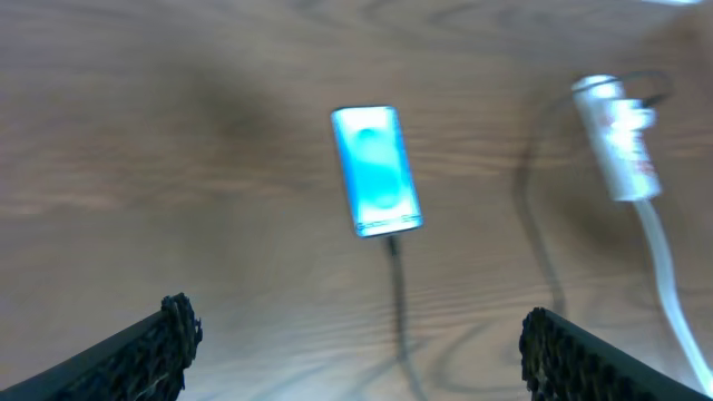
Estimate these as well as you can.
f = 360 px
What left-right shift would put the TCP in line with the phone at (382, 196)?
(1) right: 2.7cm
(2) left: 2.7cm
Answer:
1
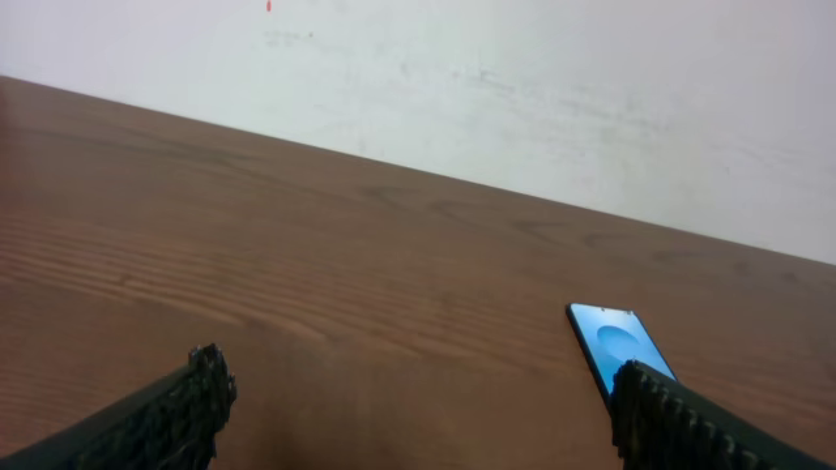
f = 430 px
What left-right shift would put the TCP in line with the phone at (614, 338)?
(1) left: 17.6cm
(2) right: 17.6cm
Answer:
2
